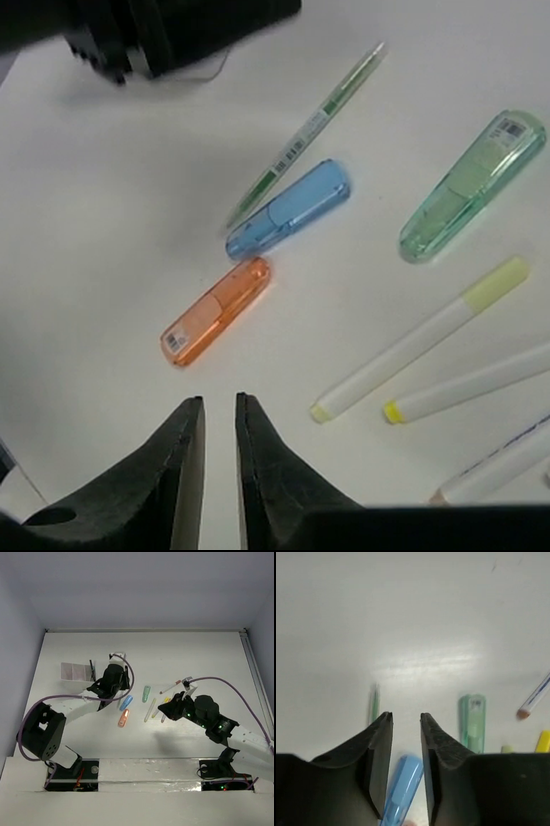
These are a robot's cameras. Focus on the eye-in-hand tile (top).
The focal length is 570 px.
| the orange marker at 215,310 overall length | 8.6cm |
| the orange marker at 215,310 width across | 2.4cm |
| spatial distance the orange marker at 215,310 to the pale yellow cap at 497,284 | 15.7cm |
